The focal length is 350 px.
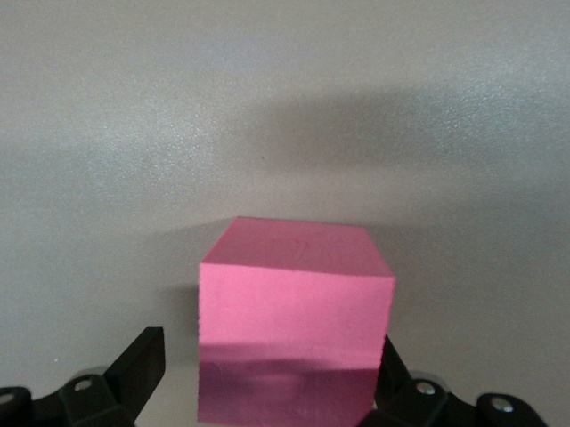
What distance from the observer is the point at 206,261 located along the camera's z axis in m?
0.107

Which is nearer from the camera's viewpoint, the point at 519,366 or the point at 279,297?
the point at 279,297

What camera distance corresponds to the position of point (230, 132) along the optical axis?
0.502 ft

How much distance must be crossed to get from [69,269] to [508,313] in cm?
21.9

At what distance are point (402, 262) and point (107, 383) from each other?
0.424 feet

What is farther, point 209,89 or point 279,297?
point 209,89

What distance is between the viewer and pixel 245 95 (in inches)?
5.89

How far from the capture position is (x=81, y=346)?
7.08 inches

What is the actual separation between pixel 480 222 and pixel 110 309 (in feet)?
0.608

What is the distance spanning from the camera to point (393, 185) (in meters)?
0.156

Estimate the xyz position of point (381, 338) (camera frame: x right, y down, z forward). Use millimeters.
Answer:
(29, 38, 108)

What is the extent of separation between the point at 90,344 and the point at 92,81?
131 mm

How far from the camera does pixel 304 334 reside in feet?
0.356

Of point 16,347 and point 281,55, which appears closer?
point 281,55

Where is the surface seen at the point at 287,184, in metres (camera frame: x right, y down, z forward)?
(0.000, -0.015, 0.158)

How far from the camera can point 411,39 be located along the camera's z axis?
14.3 centimetres

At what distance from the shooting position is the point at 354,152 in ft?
0.504

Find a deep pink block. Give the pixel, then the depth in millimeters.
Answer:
(296, 311), 107 millimeters
